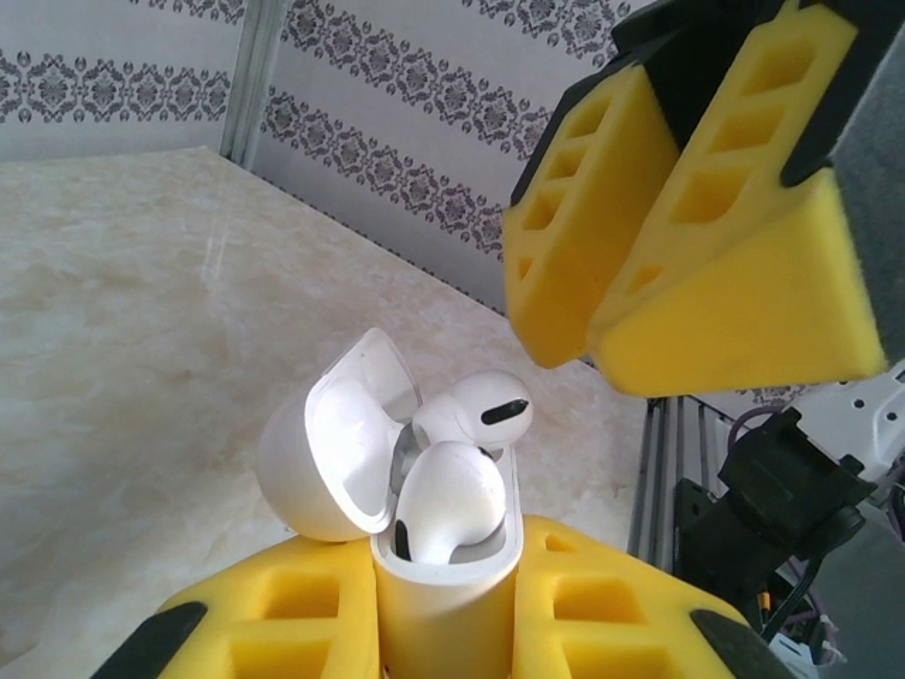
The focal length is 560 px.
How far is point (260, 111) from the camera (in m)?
0.830
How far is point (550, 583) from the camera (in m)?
0.069
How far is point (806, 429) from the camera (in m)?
0.387
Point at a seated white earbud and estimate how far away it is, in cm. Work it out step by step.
Location: (450, 505)
Edges: (450, 442), (450, 558)
Span in pixels = 558 - 442 = 116 px
Real span ≈ 1.6 cm
Depth = focal length * real span / span in pixels = 560 * 1.6 / 116 = 7.7 cm
